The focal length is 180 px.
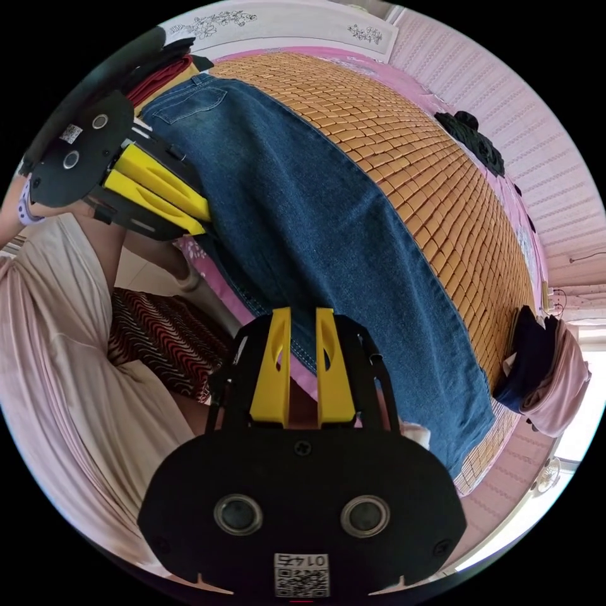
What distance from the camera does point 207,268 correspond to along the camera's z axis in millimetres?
230

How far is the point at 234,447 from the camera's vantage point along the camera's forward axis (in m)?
0.043

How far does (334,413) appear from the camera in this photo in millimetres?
60

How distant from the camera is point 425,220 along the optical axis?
0.888 feet

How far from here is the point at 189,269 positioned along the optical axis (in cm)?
71.8

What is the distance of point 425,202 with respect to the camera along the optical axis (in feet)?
0.905

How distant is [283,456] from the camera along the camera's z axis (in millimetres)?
42

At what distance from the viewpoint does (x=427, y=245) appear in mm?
269

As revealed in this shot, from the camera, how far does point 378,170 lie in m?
0.254
